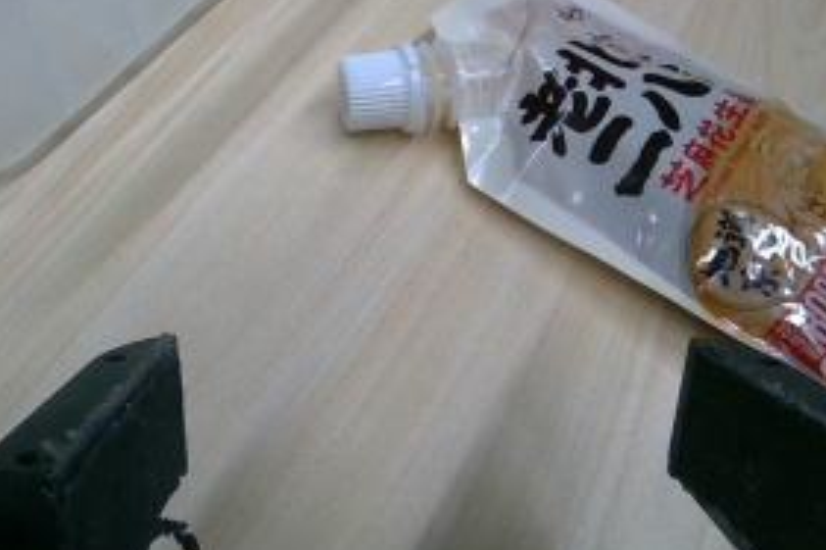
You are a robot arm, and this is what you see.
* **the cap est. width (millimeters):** 18
